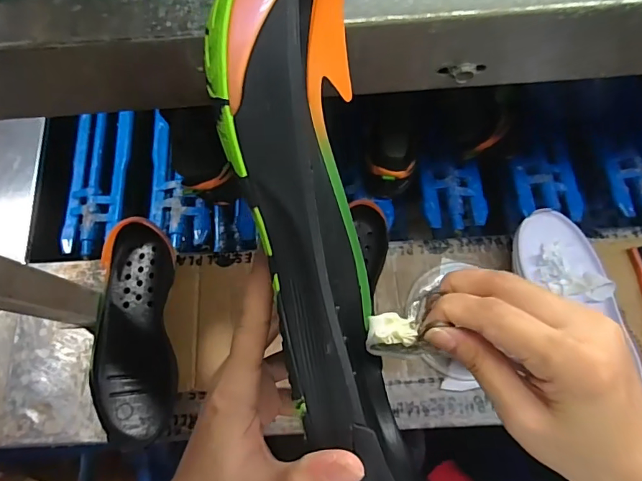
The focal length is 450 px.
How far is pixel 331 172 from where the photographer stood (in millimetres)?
250

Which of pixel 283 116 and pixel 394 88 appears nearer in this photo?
pixel 283 116

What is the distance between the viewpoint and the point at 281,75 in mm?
159

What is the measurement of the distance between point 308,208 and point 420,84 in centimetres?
19.9

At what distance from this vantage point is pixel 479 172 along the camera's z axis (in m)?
0.686

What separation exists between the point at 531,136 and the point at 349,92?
0.541 meters

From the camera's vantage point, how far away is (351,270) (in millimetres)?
269

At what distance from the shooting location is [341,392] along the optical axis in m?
0.184

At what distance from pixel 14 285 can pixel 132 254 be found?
0.178 metres

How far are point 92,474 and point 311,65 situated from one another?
836 mm

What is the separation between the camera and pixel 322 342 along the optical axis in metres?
0.185

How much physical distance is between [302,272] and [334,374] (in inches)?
1.72

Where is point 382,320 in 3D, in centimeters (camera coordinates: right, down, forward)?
(3.5, 4.5, 25.5)

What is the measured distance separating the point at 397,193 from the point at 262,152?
48.6 cm

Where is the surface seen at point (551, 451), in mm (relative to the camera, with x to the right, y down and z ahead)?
(106, 97, 207)

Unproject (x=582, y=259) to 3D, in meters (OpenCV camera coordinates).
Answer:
(0.313, 0.022, 0.536)

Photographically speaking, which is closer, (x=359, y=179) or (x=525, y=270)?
(x=525, y=270)

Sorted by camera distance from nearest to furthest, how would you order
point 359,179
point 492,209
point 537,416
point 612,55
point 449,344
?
point 537,416 < point 449,344 < point 612,55 < point 359,179 < point 492,209

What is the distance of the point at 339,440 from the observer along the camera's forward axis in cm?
18.5

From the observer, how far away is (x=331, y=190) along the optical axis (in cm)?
25.4

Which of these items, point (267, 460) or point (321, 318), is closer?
point (321, 318)

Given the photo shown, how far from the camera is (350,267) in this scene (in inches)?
10.56

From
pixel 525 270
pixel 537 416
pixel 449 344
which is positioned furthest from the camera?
pixel 525 270
